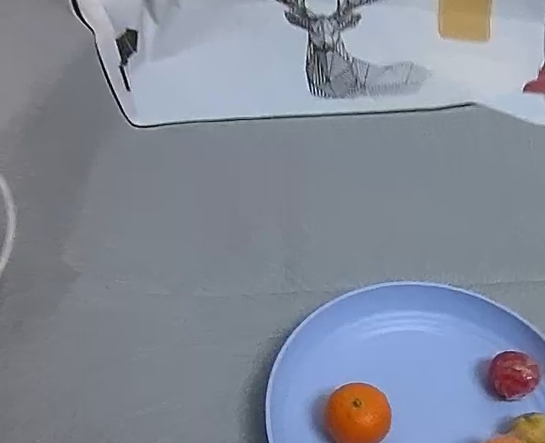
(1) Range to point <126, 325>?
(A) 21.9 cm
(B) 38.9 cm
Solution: B
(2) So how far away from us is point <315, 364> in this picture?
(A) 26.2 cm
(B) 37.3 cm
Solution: B
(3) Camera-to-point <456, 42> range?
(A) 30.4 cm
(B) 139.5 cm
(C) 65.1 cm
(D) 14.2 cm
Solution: C
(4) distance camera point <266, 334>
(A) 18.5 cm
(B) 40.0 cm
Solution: B
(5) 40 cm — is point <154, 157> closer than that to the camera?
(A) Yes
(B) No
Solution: B
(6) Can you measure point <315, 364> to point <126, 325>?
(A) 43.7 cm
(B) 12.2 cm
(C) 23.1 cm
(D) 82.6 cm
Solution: B
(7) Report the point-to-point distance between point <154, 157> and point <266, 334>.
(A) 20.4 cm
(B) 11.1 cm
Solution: A
